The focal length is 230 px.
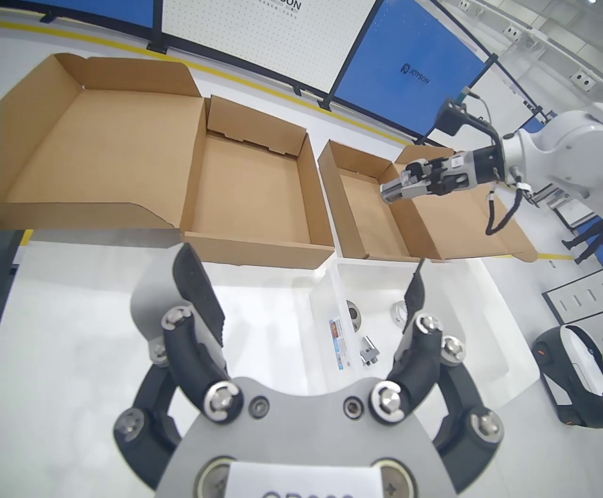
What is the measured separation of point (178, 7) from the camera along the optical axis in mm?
1257

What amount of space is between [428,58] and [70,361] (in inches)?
109.34

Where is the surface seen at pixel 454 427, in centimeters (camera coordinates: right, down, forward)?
(5.0, 5.7, 6.7)

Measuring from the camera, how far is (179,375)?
0.227 feet

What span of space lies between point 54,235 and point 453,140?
353.3cm

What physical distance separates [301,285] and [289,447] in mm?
322

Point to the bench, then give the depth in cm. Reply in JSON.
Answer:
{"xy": [70, 307], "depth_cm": 23.7}

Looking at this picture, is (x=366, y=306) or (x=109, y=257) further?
(x=366, y=306)

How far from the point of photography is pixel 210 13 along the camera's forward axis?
4.327ft

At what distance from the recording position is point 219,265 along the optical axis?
33.5 cm

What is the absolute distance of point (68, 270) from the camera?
0.831 feet

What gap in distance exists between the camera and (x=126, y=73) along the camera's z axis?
0.35 meters

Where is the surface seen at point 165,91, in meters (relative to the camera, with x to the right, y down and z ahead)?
(-0.242, -0.284, 0.385)

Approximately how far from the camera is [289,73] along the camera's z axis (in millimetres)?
1769

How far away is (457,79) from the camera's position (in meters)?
2.04

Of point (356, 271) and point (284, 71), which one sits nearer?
point (356, 271)

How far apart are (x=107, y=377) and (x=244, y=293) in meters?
0.18

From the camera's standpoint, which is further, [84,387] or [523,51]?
[523,51]
